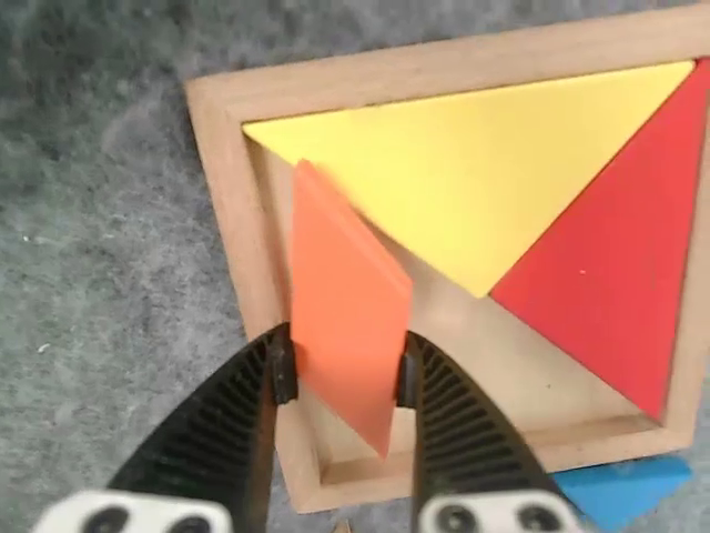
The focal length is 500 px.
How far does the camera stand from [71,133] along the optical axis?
0.114 m

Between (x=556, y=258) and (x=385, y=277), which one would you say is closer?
(x=385, y=277)

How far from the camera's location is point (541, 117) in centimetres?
11.2

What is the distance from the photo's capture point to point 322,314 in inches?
4.41

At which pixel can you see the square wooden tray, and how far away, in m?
(221, 221), 0.115 m

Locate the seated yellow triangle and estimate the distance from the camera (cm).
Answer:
(477, 166), 11.5 cm

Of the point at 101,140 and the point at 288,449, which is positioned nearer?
the point at 101,140

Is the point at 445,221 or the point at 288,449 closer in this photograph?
the point at 445,221

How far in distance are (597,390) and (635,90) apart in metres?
0.088

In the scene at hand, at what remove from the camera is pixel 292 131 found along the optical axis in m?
0.108

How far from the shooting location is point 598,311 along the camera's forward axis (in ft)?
0.436

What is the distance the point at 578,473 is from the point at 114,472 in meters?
0.141

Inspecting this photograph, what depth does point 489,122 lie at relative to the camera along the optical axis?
0.111 metres

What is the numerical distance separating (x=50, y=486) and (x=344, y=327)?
0.362 ft

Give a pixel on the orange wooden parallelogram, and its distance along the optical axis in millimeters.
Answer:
[345, 318], 110 millimeters

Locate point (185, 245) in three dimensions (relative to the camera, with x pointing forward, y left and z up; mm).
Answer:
(126, 41, 4)

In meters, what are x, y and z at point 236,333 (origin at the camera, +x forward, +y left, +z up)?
(0.137, 0.031, -0.020)

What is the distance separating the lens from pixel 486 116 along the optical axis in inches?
4.36

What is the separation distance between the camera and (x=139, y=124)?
115 millimetres

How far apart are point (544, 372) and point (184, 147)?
11.8 centimetres
